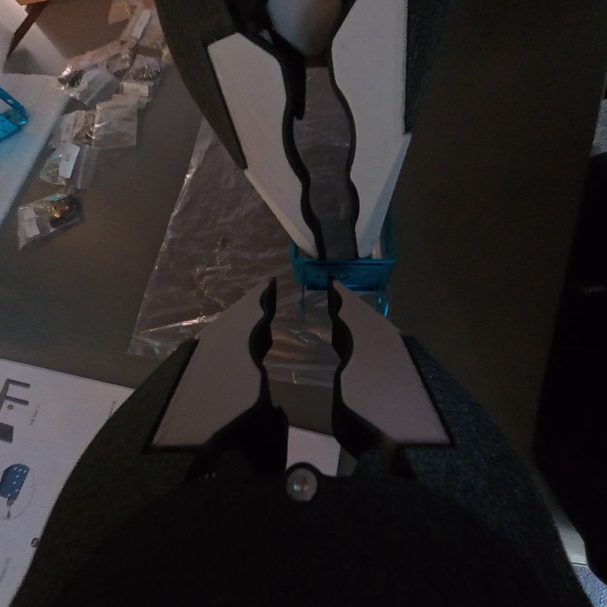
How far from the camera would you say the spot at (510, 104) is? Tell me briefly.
About 19.8 centimeters.

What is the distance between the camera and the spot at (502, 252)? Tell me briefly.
It's roughly 17.3 centimeters from the lens.

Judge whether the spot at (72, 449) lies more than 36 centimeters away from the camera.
no

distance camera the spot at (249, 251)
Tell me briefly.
It's 20.4 centimeters away.

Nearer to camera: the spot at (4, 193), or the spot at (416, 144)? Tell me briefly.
Closer: the spot at (416, 144)

